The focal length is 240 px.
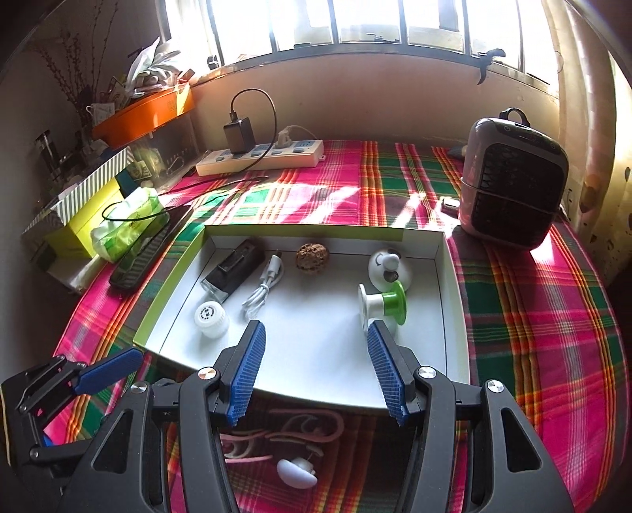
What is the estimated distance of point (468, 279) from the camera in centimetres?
19.4

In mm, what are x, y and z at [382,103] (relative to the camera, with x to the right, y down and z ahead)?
(140, -333, 406)

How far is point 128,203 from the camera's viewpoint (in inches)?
11.84

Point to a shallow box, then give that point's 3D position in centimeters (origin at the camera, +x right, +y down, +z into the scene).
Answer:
(170,312), at (-13.3, 4.4, 19.4)

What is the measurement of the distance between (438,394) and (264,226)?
201 mm

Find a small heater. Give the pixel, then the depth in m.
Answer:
[514,182], 0.157 m

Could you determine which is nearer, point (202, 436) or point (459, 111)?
point (202, 436)

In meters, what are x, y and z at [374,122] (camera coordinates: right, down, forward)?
(0.128, -0.302, 0.439)

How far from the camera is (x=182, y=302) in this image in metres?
0.211

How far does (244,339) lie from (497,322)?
0.195m

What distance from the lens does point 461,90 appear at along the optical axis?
328 millimetres

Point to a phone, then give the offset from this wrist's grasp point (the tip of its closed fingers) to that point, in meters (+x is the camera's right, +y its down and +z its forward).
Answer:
[138, 257], offset (-0.246, -0.048, 0.148)

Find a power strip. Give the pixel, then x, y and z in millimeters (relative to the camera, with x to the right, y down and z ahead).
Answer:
(288,159), at (-42, -175, 376)

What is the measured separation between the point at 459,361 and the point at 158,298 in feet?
0.774

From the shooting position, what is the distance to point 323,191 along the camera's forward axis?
12.18 inches

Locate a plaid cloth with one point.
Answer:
[533, 316]

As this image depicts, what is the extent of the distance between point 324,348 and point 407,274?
0.089 meters

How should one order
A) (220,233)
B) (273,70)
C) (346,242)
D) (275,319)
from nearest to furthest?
1. (275,319)
2. (346,242)
3. (220,233)
4. (273,70)

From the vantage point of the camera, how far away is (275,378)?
0.160 metres

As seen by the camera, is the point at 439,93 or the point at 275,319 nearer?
the point at 275,319

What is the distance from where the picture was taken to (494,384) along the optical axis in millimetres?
61

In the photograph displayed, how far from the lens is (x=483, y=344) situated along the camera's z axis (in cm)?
15.0
